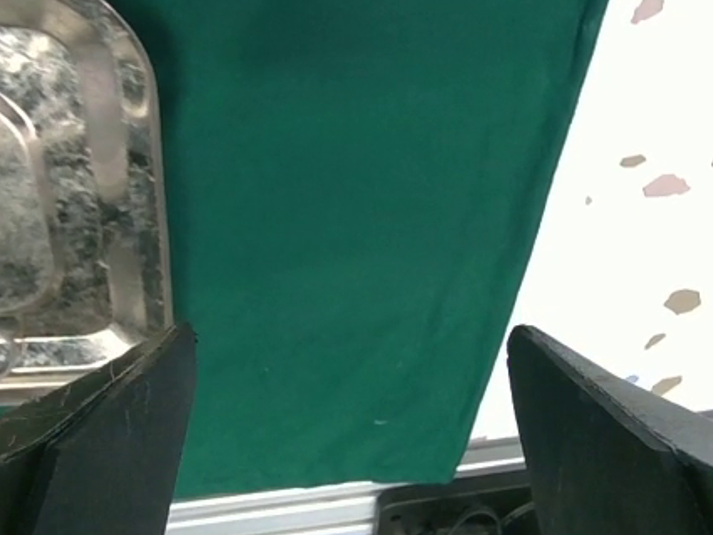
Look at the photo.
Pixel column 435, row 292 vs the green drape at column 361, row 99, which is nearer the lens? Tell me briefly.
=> The green drape at column 361, row 99, by the look of it.
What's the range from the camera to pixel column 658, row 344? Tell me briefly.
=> 0.322 m.
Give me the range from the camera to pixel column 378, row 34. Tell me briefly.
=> Roughly 0.190 m.
